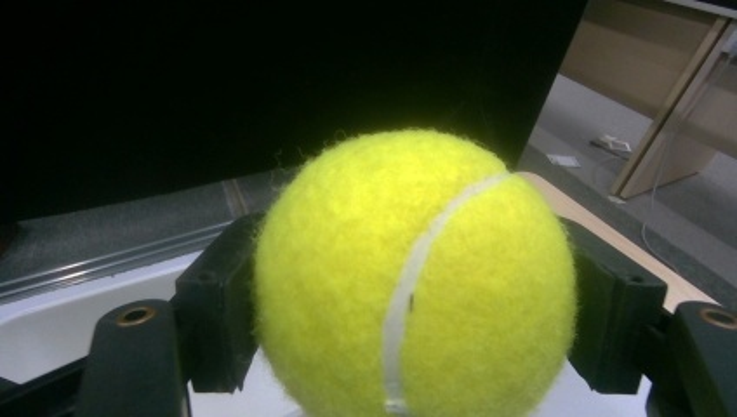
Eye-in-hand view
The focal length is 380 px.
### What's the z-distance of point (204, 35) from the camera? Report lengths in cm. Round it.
100 centimeters

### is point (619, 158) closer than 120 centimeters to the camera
no

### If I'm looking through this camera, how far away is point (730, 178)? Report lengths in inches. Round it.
66 inches

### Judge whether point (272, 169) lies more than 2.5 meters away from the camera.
no

